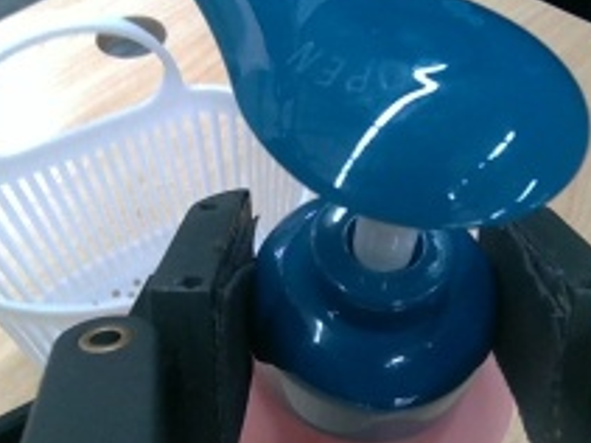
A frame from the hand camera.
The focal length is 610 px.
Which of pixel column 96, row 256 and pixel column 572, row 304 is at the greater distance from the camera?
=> The farther one is pixel column 96, row 256.
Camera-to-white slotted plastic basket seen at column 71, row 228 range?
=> About 0.279 meters.
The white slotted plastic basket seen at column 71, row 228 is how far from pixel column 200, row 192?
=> Just about 0.060 meters.
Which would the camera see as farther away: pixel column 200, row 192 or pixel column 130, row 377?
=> That's pixel column 200, row 192.
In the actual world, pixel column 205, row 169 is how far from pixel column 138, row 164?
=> It comes to 0.031 meters.
